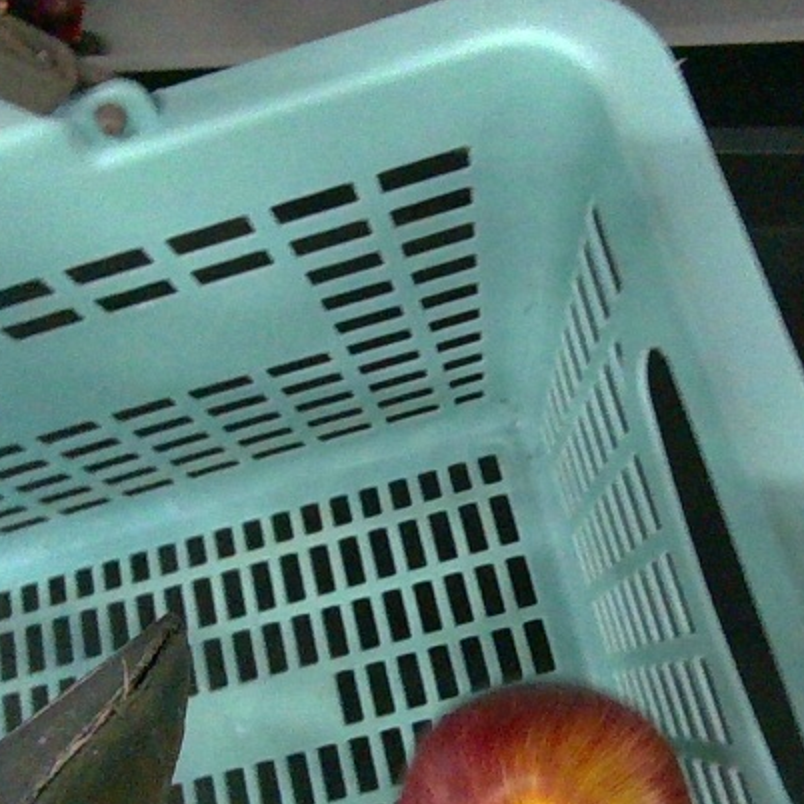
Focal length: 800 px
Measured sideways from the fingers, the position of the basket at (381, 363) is 0.04 m to the left.
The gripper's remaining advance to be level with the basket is 0.21 m.
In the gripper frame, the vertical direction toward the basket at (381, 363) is down.
